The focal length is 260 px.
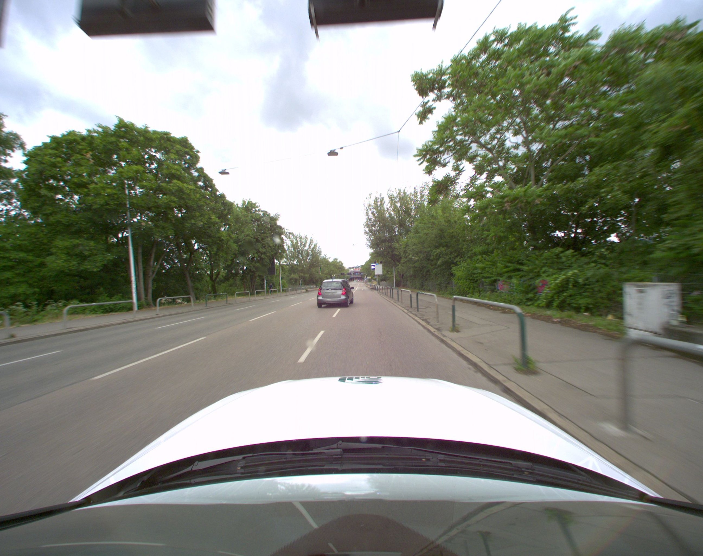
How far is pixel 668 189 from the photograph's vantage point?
564cm

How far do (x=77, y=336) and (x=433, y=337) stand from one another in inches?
449

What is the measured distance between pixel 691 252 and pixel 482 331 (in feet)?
13.3

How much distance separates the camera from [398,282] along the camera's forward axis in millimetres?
51309

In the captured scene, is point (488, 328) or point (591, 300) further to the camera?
point (591, 300)

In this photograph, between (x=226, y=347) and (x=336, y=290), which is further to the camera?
(x=336, y=290)

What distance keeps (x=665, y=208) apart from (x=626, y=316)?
301 cm

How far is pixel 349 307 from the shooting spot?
1431 centimetres

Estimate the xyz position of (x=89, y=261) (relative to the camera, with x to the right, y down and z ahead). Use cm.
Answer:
(-1568, -84, 1548)

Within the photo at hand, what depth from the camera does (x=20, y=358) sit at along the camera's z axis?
5994 millimetres

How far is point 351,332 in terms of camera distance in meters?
7.38

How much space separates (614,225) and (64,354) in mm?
18781

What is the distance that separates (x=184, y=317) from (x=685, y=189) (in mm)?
17518

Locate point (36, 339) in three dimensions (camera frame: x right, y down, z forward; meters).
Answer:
(-10.42, 2.04, 8.58)

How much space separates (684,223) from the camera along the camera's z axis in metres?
5.65

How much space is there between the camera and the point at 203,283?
28854mm

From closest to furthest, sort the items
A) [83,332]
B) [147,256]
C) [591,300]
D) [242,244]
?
[591,300]
[83,332]
[147,256]
[242,244]

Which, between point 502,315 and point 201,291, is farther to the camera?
point 201,291

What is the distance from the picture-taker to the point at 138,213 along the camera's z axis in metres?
16.3

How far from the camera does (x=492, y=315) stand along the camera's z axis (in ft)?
30.5

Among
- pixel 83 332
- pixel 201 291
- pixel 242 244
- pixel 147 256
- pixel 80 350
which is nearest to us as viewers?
pixel 80 350

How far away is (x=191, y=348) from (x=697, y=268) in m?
11.2

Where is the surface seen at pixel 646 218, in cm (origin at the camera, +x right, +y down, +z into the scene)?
(829, -164, 751)
